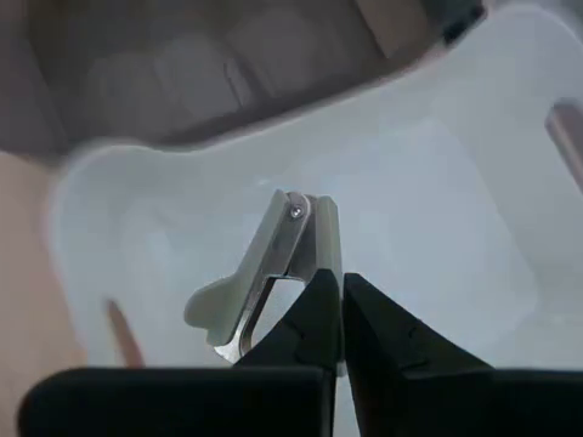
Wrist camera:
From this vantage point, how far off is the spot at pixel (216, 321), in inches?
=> 4.9
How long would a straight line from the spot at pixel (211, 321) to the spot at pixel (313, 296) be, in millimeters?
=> 52
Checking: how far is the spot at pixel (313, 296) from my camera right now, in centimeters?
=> 8.6
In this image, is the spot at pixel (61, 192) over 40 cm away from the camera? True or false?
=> false
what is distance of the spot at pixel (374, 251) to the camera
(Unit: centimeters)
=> 19.1
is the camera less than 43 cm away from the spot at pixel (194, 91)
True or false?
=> true
